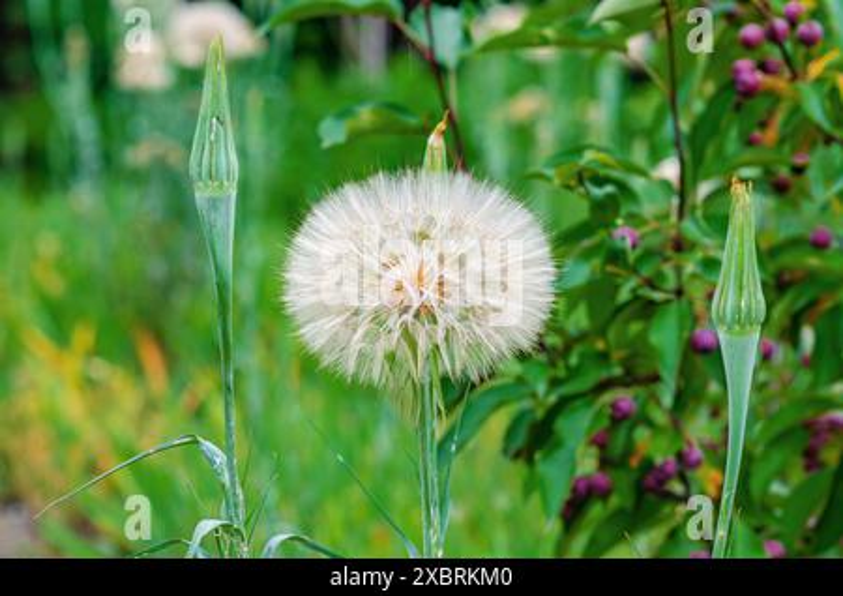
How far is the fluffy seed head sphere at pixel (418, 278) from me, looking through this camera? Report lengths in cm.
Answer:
That's 74.6 centimetres.
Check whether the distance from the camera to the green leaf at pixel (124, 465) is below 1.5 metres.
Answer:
Yes.
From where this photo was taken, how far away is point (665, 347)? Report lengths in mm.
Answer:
970 millimetres from the camera.
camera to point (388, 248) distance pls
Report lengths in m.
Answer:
Looks like 0.754 metres.
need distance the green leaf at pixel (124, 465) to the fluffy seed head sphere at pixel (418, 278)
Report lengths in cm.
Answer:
Looks like 11.6 centimetres.
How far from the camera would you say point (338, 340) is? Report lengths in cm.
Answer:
I'd estimate 75.9 centimetres.
